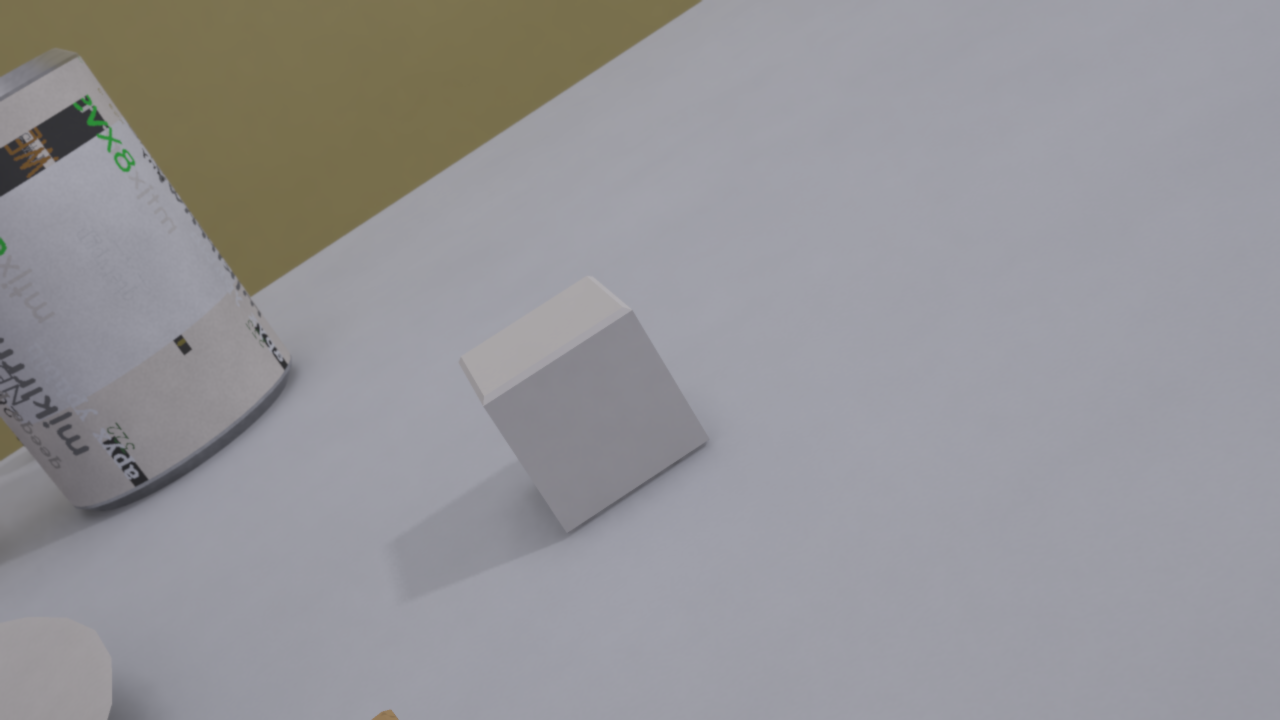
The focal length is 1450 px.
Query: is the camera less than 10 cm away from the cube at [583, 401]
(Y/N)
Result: N
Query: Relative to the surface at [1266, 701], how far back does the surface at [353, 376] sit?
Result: 25.6 cm
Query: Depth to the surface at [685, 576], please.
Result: 20.8 cm
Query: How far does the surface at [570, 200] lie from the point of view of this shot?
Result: 43.2 cm
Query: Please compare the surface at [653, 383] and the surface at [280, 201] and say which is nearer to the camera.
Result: the surface at [653, 383]
